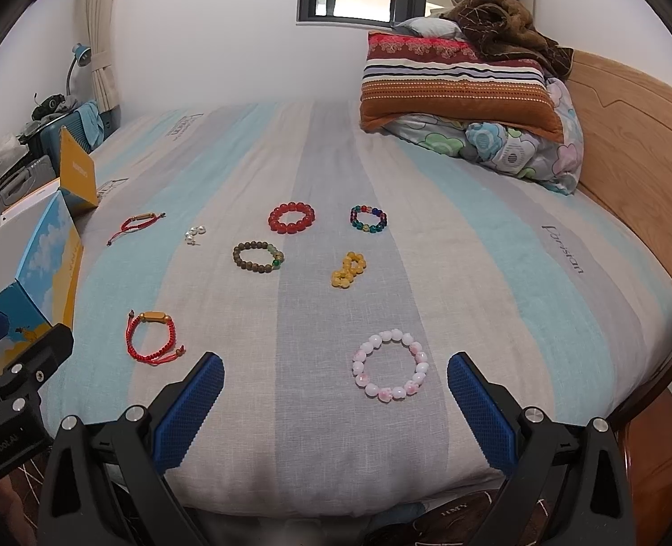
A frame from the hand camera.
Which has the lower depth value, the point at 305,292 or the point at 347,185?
The point at 305,292
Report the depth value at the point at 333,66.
38.7 inches
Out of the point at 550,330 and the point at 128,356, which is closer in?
The point at 128,356
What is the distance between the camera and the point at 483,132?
24.8 inches
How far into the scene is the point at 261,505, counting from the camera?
5.8 inches
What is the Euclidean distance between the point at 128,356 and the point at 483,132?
35.4 inches
